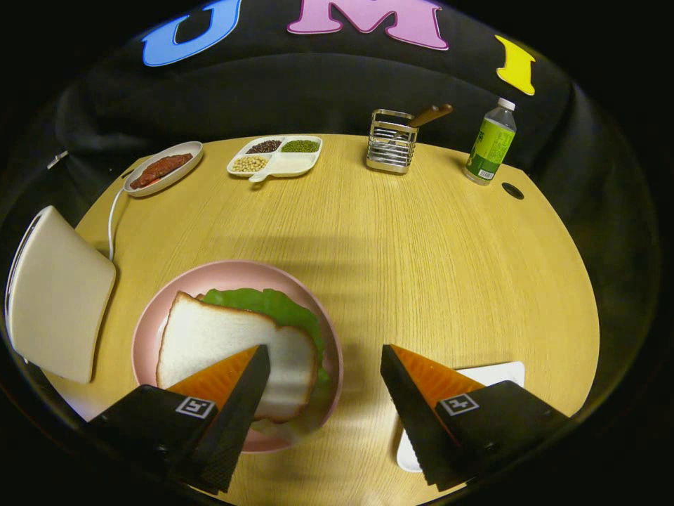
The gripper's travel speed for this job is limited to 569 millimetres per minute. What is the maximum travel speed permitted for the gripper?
The maximum permitted travel speed is 569 millimetres per minute.
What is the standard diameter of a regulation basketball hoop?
A regulation basketball hoop has an inside diameter of 18 inches, or about 46 centimetres.
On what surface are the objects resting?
A light wood-grain table
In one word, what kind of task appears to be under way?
Sandwich-making
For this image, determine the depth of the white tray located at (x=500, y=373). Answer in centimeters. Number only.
15.6
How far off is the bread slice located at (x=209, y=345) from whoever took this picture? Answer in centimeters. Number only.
15.0
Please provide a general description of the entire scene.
Two black and orange gripper fingers extend over a table, near a pink plate holding a slice of bread and something green and leafy. Around the table are a divided dish of small grains or beans, a plate of reddish food, a metal rack, a bottle with a green label and a cream-coloured object. Large colourful letters are displayed on a dark backdrop behind the table.
